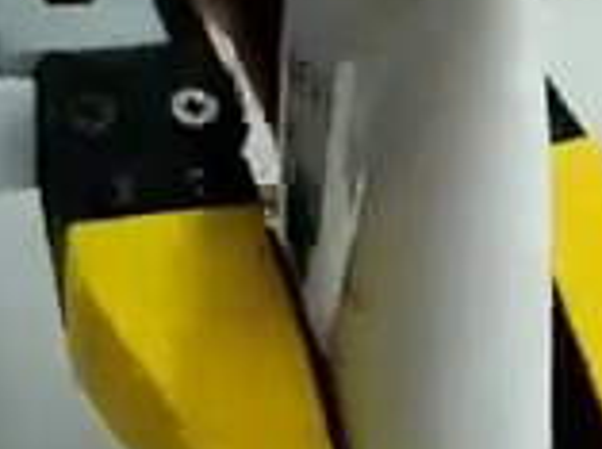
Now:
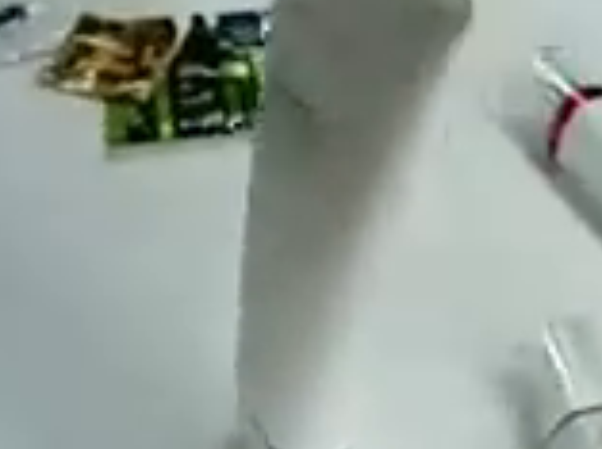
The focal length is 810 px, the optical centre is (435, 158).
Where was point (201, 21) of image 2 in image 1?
hidden
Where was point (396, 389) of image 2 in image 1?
out of view
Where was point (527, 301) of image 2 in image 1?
out of view
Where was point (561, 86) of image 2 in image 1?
out of view
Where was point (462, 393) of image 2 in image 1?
out of view
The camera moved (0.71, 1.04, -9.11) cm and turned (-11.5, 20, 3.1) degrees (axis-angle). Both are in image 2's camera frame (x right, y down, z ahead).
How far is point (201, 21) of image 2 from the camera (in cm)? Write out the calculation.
In image 1: hidden, so can't triangulate
Depth by eye ≈ 44.3 cm
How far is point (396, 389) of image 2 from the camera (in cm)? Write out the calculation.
In image 1: out of view, so can't triangulate
Depth by eye ≈ 28.9 cm
